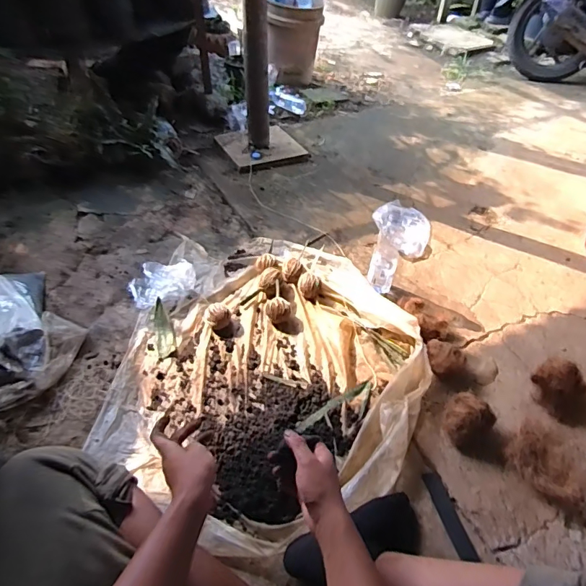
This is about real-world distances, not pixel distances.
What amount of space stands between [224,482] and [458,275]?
33.89 inches

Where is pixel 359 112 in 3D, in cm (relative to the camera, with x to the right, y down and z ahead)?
(32.8, -88.8, 218.9)

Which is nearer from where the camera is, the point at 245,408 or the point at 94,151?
the point at 245,408

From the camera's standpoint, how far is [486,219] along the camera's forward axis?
1507 mm

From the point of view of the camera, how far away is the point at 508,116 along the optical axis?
2.151 m

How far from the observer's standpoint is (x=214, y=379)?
0.996 meters

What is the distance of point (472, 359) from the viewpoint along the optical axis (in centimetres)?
106.1

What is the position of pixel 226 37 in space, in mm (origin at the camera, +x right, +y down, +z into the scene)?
(-341, -1320, 2299)

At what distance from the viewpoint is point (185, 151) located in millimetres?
1765

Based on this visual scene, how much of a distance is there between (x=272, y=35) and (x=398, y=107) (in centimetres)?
71.4

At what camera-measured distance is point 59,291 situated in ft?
3.926

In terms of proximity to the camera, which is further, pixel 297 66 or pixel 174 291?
pixel 297 66

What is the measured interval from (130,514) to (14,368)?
535mm

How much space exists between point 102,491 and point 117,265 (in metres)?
0.806

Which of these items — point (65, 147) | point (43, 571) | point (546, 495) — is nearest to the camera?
point (43, 571)

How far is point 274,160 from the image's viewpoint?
5.675ft

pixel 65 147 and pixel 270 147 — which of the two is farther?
pixel 270 147

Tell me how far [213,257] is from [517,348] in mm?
838

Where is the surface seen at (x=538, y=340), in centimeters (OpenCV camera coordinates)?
(60.5, 11.8, 109.7)

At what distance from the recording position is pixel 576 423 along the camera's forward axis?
3.086ft

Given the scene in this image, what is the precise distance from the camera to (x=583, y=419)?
951mm

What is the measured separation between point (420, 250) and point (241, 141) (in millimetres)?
874

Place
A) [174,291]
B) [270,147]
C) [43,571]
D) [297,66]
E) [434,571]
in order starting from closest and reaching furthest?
1. [43,571]
2. [434,571]
3. [174,291]
4. [270,147]
5. [297,66]
